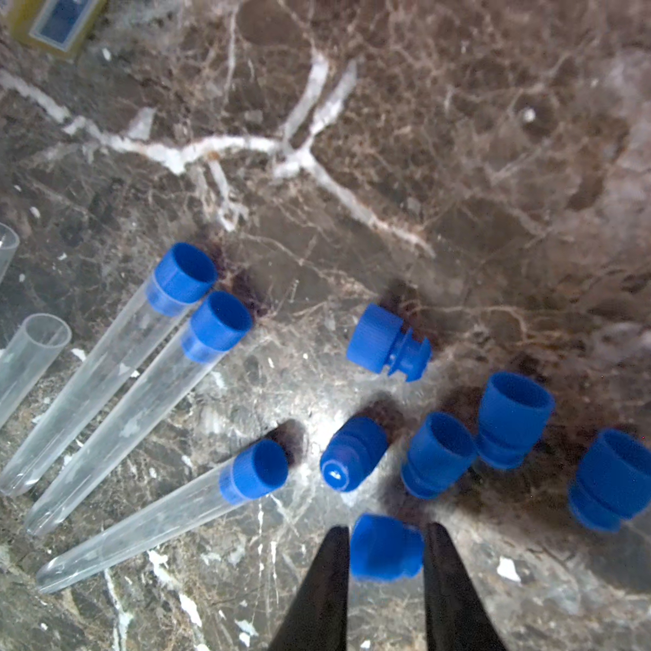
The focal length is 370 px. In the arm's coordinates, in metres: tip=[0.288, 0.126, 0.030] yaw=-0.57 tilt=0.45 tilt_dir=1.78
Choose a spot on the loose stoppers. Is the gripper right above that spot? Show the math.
Loose stoppers: at (435, 453)
Where the gripper would land: (394, 517)
Offset right in the picture ≈ 0.013 m
Offset up in the picture ≈ 0.023 m
Picture right, in the arm's axes = (cos(yaw), sin(yaw)) = (cos(-0.57), sin(-0.57)) = (0.842, -0.540)
Picture up, in the arm's axes = (-sin(yaw), cos(yaw)) = (0.540, 0.842)
Move = offset right · picture right + offset up · picture up = 0.013 · (0.842, -0.540) + 0.023 · (0.540, 0.842) = (0.023, 0.012) m
New position = tip + move = (0.288, 0.126) + (0.023, 0.012) = (0.311, 0.138) m
Distance to move = √(0.023² + 0.012²) = 0.026 m
Lined up (within 0.02 m)? 0.026 ≥ 0.02, so no
